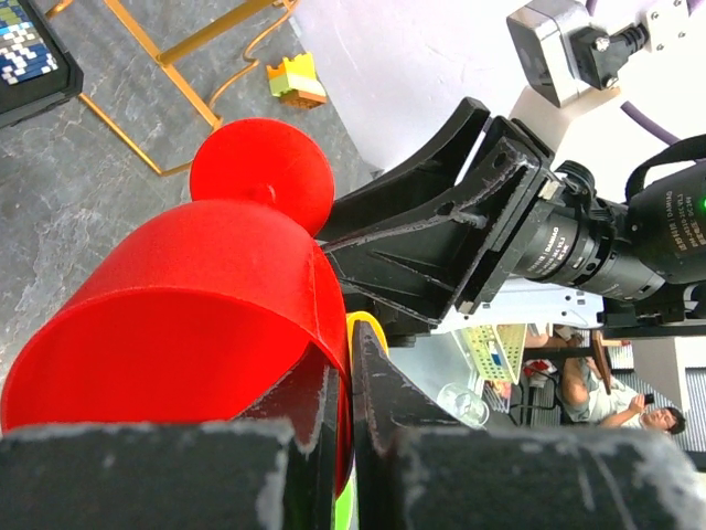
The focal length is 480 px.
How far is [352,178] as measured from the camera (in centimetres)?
76.3

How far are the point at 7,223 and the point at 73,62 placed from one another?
4.98 inches

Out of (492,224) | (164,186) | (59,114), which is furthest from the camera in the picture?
(164,186)

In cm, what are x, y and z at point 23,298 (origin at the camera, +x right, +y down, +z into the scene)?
(-24.0, 2.4, 34.6)

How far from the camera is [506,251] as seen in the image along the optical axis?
238mm

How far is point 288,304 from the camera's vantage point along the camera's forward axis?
0.347ft

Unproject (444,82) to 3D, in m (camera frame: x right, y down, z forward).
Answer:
(0.135, -0.271, 0.707)

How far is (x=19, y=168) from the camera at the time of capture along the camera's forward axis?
1.163 feet

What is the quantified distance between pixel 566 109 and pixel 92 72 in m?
0.393

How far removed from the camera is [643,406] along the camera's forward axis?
349.6cm

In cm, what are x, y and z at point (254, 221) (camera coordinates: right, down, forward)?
(-2.7, -1.2, 13.0)

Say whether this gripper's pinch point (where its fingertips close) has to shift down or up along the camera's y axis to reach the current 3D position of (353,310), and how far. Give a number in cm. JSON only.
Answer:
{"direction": "down", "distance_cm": 3.9}

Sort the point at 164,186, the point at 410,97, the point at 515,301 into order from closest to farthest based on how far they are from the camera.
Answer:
1. the point at 164,186
2. the point at 515,301
3. the point at 410,97

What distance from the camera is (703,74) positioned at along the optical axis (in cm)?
59.4

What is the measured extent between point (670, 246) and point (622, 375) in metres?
3.869

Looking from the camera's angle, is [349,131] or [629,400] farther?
[629,400]

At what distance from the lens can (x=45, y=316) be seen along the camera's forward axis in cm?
35.7

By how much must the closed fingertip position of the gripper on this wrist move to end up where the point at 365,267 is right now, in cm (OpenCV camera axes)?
(0.8, -1.8, 10.1)

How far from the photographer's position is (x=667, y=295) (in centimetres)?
30.2

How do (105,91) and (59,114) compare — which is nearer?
(59,114)

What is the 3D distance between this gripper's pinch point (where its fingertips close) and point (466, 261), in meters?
0.112

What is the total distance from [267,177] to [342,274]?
63 millimetres

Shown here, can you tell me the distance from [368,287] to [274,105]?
1.434 ft

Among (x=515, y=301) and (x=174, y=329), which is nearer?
(x=174, y=329)

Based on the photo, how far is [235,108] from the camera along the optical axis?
0.558m

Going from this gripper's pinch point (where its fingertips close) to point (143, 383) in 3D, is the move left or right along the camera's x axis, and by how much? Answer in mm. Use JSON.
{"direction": "left", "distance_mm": 64}

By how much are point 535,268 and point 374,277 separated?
0.089 meters
